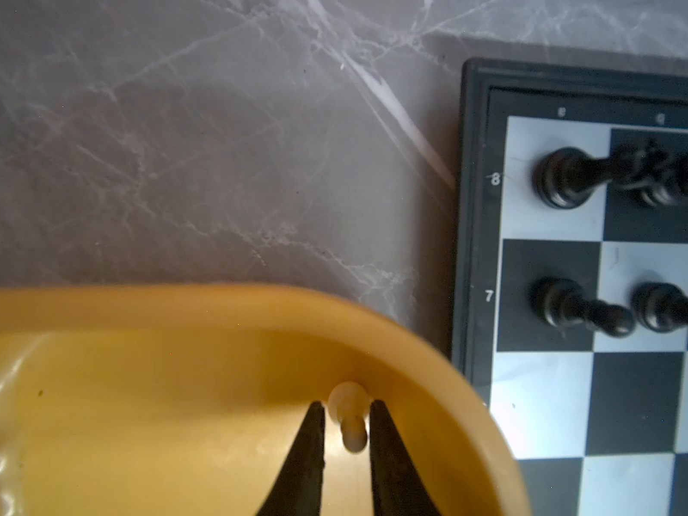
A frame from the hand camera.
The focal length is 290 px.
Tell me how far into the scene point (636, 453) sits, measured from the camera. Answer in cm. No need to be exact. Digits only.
10
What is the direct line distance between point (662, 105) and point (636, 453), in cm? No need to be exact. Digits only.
11
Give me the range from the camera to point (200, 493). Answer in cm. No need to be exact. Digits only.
11
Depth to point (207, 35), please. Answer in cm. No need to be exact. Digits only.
10
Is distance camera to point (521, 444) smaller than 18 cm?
Yes
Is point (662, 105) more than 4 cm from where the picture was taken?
Yes
